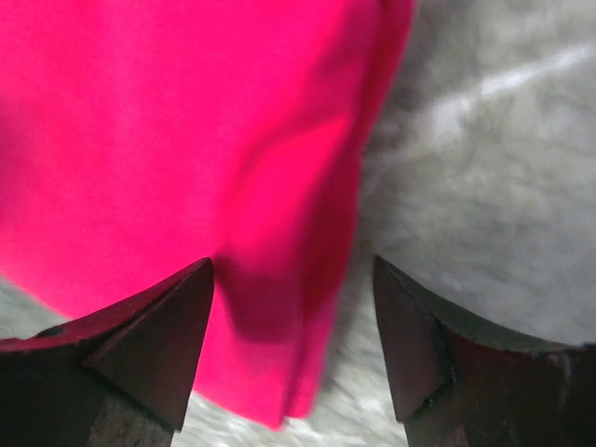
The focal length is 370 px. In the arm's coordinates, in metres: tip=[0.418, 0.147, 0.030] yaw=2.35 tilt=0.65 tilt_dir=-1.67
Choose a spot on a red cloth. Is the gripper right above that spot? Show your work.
Red cloth: at (177, 132)
Spot straight below the gripper: (292, 266)
Error right in the picture ≈ -0.046 m
Error up in the picture ≈ 0.052 m
Picture right, in the arm's axes = (cos(yaw), sin(yaw)) = (cos(2.35), sin(2.35)) = (-0.703, 0.711)
Picture up, in the arm's axes = (-sin(yaw), cos(yaw)) = (-0.711, -0.703)
Move = error right · picture right + error up · picture up = -0.046 · (-0.703, 0.711) + 0.052 · (-0.711, -0.703) = (-0.005, -0.069) m
Target = tip + move = (0.418, 0.147) + (-0.005, -0.069) = (0.413, 0.078) m
Distance to move = √((-0.005)² + (-0.069)²) = 0.069 m
Lined up (within 0.02 m)? 0.069 ≥ 0.02, so no
